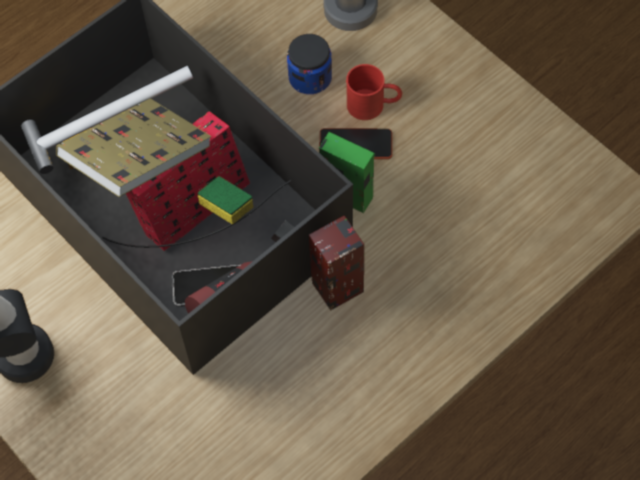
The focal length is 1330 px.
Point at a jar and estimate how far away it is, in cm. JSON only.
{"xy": [309, 64], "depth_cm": 261.4}
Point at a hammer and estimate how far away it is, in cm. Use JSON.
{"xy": [95, 118], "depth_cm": 249.4}
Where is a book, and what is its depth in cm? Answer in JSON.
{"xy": [133, 147], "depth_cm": 237.8}
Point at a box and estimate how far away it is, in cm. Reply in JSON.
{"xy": [352, 167], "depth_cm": 243.6}
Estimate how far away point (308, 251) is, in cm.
241.0
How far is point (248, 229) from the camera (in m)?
2.55
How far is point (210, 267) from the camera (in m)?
2.52
